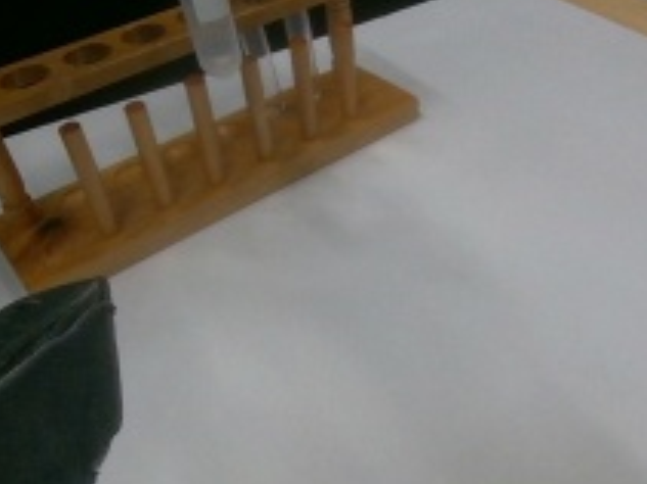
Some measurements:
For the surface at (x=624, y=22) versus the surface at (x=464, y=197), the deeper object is the surface at (x=624, y=22).
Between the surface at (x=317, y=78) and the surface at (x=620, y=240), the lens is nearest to the surface at (x=620, y=240).
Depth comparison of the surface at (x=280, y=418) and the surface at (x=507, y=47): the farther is the surface at (x=507, y=47).
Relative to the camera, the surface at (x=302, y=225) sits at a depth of 348 mm.
